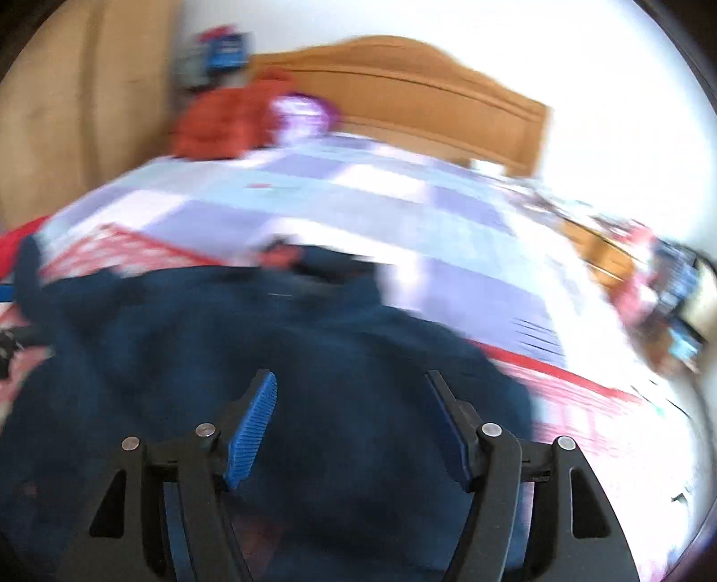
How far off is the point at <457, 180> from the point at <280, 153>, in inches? 32.6 inches
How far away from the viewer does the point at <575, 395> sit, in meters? 0.314 meters
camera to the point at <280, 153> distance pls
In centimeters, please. 112.4 centimeters
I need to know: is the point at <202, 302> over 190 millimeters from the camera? yes
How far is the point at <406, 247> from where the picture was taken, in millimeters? 567 millimeters
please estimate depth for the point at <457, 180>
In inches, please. 46.8 inches
